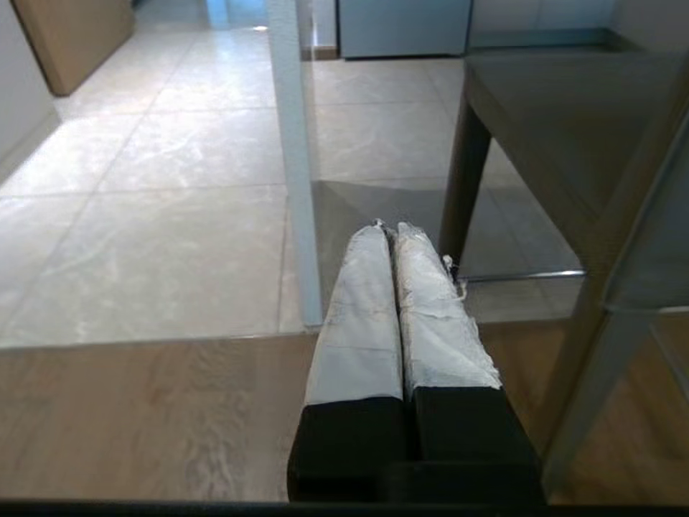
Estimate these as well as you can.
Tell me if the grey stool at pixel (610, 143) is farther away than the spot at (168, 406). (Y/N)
N

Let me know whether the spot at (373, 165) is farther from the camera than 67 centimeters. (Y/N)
Y

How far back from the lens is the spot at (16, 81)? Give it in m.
1.508 meters

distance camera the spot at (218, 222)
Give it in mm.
1267 millimeters

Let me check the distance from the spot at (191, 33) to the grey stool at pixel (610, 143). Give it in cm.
266.3 centimeters

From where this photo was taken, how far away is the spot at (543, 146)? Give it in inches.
16.1 inches

